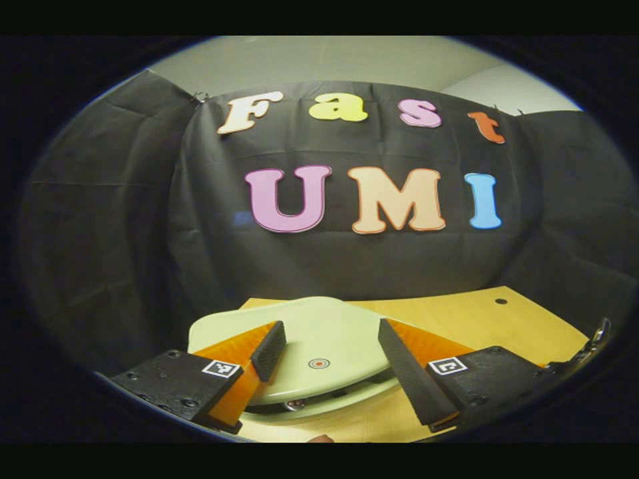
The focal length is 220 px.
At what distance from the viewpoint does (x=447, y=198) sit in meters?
0.68

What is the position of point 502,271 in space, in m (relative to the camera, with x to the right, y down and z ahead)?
(0.862, 0.167, 0.694)

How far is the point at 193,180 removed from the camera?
756 mm

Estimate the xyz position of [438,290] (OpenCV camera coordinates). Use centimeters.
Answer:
(49.6, 24.2, 75.0)

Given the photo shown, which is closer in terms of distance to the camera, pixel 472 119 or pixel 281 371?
pixel 281 371

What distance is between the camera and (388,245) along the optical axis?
733 mm

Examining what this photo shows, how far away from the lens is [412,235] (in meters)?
0.72

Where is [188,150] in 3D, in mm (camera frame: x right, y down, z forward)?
(-600, -459, 723)

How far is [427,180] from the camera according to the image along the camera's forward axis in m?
0.68

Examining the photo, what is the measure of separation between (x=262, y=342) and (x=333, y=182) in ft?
2.22

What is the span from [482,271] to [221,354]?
38.95 inches

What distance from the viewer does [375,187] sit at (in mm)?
703

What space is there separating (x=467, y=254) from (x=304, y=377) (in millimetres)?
858

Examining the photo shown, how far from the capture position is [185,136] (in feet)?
2.28

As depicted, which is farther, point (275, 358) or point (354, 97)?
point (354, 97)

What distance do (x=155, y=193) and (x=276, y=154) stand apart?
0.53 m

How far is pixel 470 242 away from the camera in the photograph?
2.265 ft

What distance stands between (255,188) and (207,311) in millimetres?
710

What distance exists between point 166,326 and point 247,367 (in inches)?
38.60

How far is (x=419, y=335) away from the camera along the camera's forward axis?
0.351 ft
